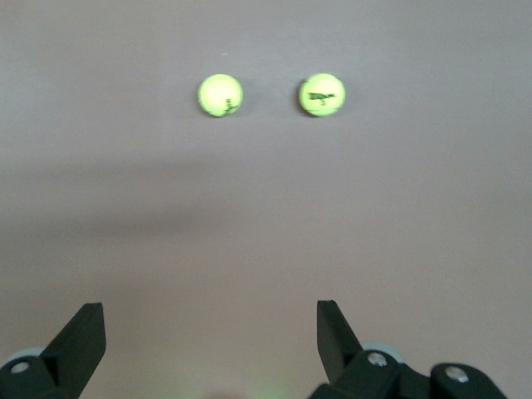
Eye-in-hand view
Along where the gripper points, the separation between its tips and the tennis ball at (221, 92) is 42cm.
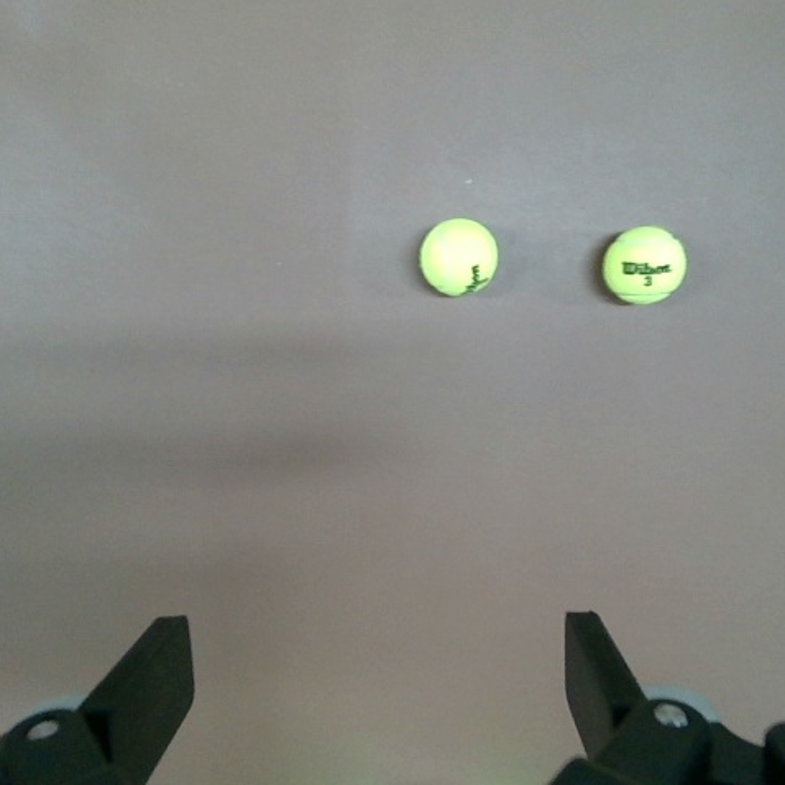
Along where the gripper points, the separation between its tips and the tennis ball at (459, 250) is 40cm.
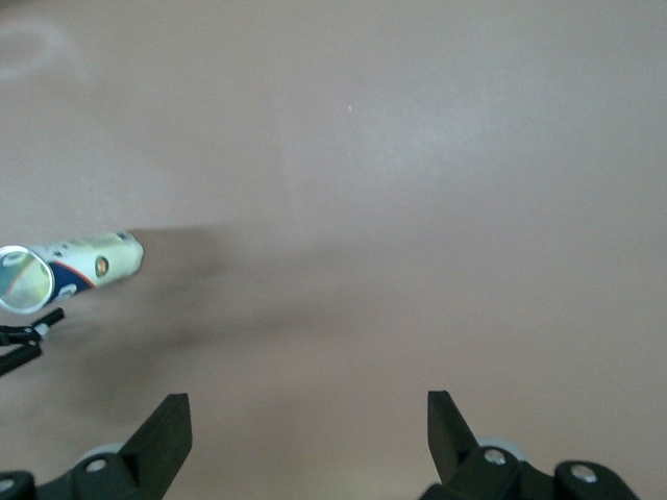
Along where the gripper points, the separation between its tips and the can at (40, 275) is 30cm.
